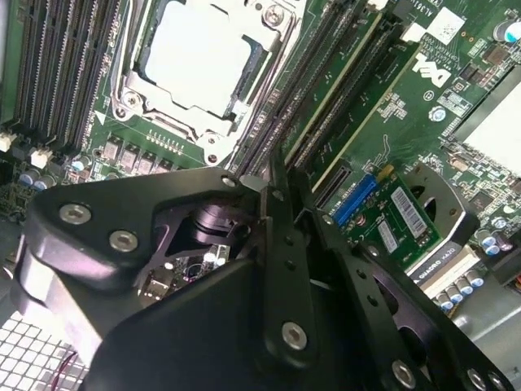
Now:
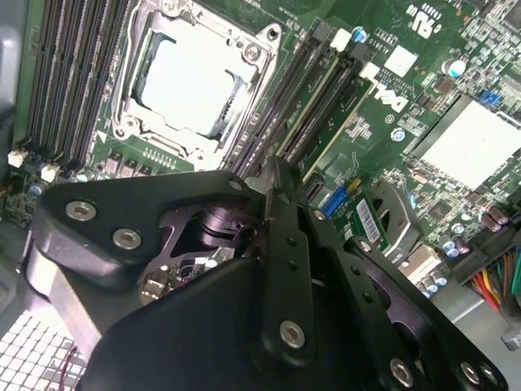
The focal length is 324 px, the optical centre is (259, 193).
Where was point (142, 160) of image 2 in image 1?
[146, 144]
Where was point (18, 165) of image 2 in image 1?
[5, 149]
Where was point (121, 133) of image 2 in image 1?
[122, 114]
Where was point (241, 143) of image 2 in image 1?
[257, 125]
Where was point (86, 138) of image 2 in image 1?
[82, 119]
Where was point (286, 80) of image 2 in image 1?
[311, 49]
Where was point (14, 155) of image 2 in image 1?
[0, 138]
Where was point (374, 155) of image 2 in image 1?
[409, 139]
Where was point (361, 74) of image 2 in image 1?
[403, 38]
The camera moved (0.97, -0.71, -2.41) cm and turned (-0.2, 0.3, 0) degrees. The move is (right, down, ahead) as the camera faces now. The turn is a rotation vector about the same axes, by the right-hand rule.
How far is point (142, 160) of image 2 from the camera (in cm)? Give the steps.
Same point in image 1: (146, 144)
Lens distortion: small
Without the rotation = (146, 144) rotated by (0.2, -0.3, 0) degrees = (144, 143)
Disparity in y = 143 − 160 = -17 px
Pixels from centre = 143 − 193 = -50 px
Depth = (focal length × move down − pixels from centre × move ahead) ÷ disparity = (324 × (-0.71) − (-50) × (-2.41)) ÷ (-17) = (-230.04 − 120.5) ÷ (-17) = -350.54 ÷ (-17) = 20.6 cm
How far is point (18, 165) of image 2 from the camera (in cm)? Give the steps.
Same point in image 1: (5, 149)
Lens distortion: small
Without the rotation = (5, 149) rotated by (0.2, -0.3, 0) degrees = (2, 148)
Disparity in y = 148 − 165 = -17 px
Pixels from centre = 148 − 193 = -45 px
Depth = (focal length × move down − pixels from centre × move ahead) ÷ disparity = (324 × (-0.71) − (-45) × (-2.41)) ÷ (-17) = (-230.04 − 108.45) ÷ (-17) = -338.49 ÷ (-17) = 19.9 cm
